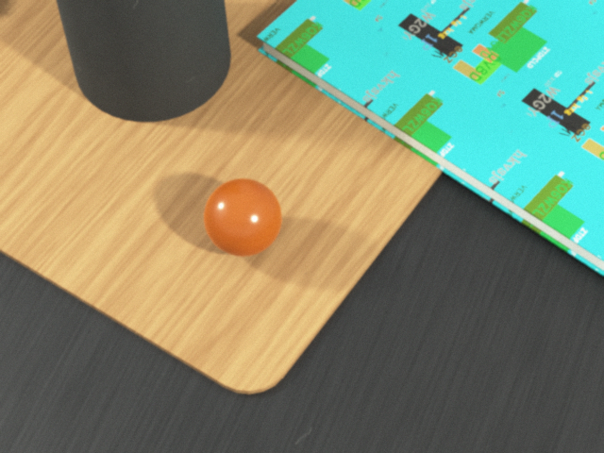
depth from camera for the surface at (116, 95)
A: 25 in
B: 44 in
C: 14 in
A: 25 in
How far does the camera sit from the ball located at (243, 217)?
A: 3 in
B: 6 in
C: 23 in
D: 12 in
C: 23 in
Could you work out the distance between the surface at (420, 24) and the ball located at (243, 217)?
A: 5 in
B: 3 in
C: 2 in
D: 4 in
A: 5 in
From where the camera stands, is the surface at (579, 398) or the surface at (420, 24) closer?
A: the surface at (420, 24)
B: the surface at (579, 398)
B: the surface at (579, 398)
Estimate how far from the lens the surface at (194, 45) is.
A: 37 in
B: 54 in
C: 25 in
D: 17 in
C: 25 in
